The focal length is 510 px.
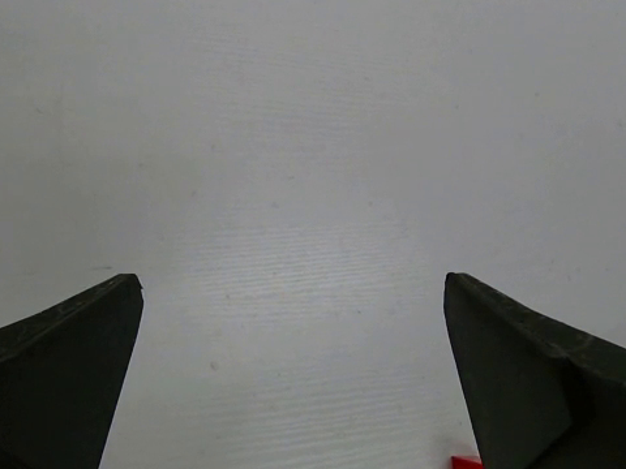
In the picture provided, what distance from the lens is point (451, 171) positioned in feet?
1.241

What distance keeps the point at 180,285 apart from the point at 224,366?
0.052m

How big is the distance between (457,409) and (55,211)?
0.273m

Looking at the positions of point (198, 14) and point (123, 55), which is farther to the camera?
point (198, 14)

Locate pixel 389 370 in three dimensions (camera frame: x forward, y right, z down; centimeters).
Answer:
(32.2, 4.8, 8.6)

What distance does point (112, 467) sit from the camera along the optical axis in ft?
0.847

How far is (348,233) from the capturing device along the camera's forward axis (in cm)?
33.7

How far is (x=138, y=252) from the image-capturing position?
28.9 centimetres

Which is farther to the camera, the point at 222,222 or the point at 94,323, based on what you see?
the point at 222,222

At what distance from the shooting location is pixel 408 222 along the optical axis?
0.354 m

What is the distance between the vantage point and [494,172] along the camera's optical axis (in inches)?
15.42

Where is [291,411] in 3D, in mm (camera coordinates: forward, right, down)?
(296, -12, 102)

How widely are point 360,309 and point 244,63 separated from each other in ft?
0.594

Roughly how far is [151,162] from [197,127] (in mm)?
37

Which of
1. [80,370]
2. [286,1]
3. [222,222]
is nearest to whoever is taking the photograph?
[80,370]

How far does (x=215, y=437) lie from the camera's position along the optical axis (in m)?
0.278

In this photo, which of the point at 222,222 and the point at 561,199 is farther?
the point at 561,199

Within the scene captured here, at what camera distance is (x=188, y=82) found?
32.5cm

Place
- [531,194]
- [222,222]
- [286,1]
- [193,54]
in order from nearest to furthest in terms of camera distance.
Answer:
[222,222] → [193,54] → [286,1] → [531,194]

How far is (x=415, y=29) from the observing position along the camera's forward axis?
402 millimetres

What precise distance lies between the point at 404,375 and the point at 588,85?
1.050 feet

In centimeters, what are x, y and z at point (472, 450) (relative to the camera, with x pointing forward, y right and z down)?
(32.8, 10.3, 13.9)

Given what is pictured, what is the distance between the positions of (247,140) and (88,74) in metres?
0.103
